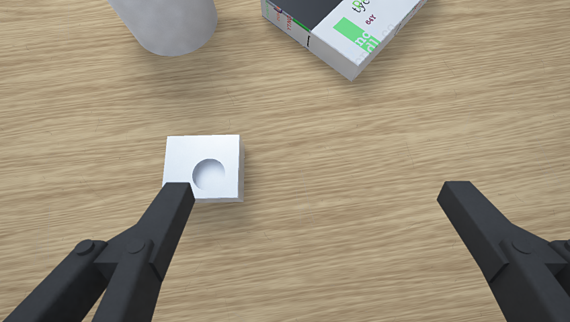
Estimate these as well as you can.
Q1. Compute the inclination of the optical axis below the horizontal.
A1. about 74°

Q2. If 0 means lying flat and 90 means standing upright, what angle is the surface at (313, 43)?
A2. about 90°

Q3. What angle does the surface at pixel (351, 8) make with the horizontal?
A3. about 0°

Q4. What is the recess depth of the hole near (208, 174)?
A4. about 0.8 cm

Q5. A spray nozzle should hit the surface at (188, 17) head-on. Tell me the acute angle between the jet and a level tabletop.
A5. about 0°

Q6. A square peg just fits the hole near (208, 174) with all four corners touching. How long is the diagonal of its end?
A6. about 2.6 cm

